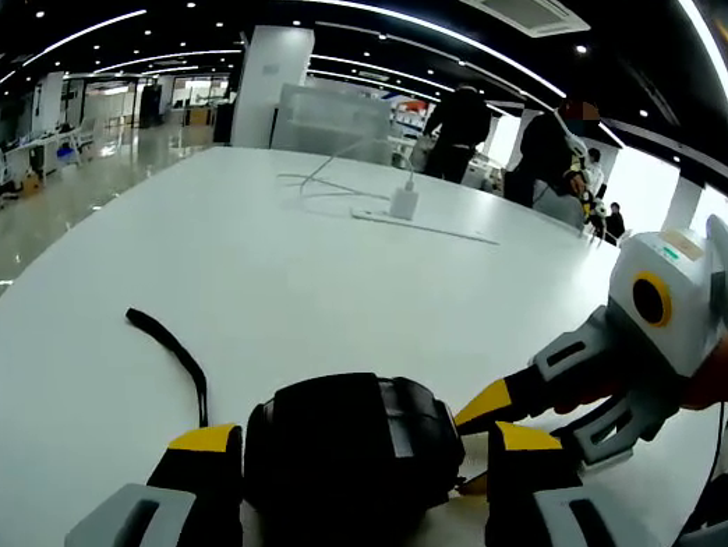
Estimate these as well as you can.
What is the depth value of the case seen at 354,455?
approximately 0.069m
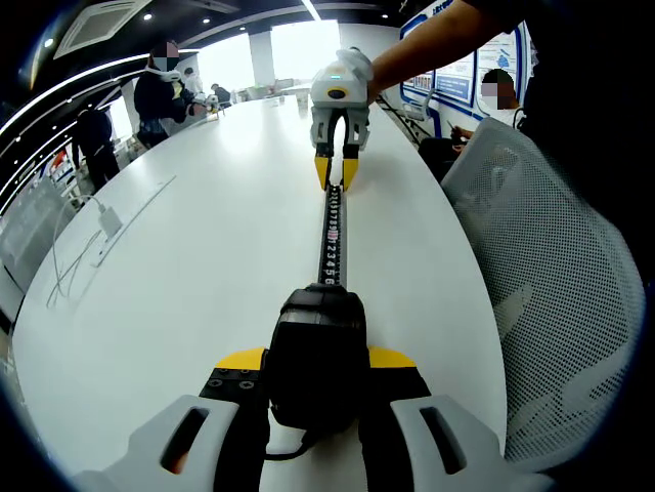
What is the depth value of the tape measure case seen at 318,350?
approximately 0.082m
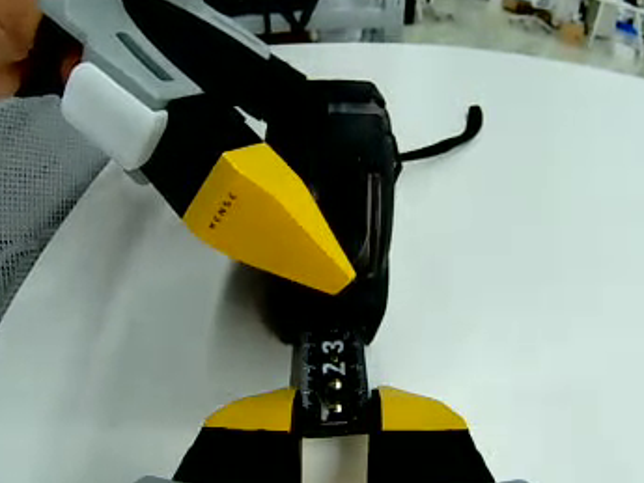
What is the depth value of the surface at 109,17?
approximately 0.103m
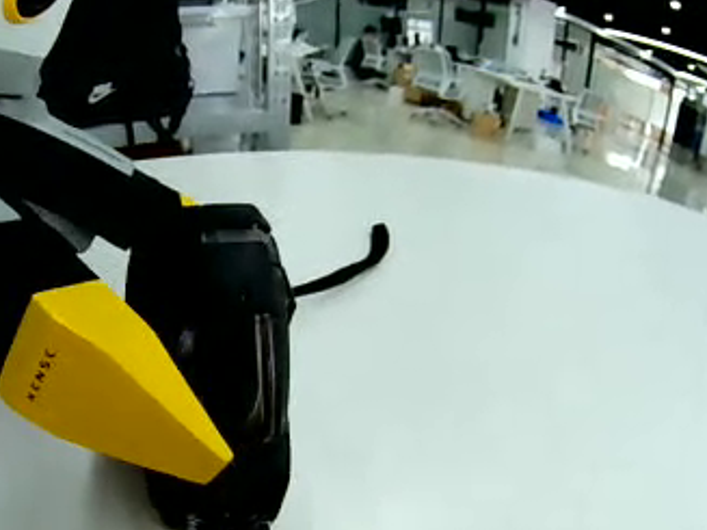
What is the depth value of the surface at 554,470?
approximately 0.168m
